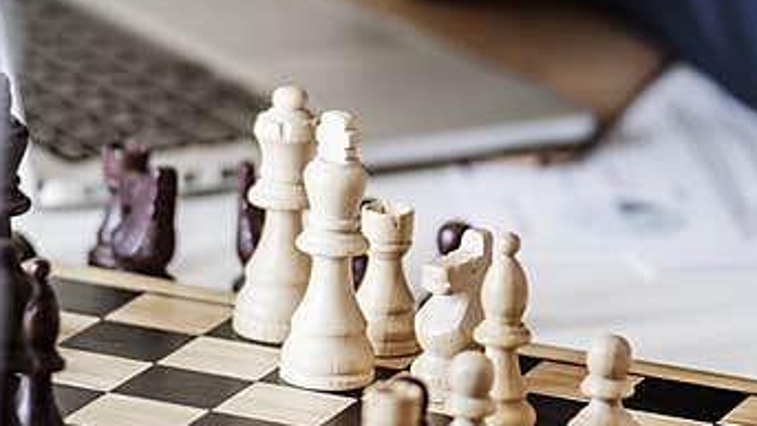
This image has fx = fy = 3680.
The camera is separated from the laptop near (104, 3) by 60 in.
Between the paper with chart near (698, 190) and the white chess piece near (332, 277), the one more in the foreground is the white chess piece.
